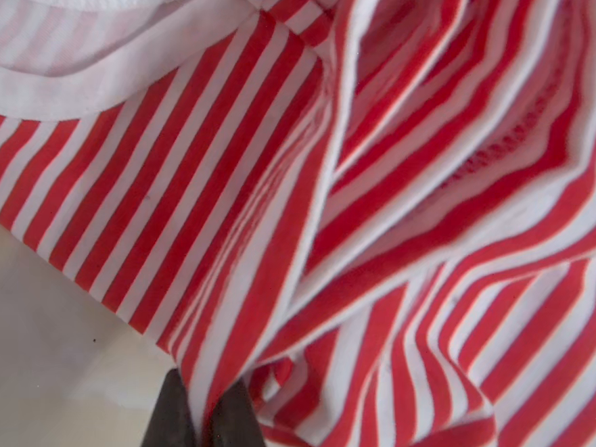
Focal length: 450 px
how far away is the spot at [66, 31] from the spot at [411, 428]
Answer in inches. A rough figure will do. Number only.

5

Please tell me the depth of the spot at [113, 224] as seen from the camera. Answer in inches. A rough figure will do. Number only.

5

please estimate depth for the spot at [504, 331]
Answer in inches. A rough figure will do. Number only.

6

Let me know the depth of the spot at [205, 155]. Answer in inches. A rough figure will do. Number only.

5

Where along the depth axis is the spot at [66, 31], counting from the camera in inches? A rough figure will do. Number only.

5

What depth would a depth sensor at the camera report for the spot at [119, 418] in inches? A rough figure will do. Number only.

6

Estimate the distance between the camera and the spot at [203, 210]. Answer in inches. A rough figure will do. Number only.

5

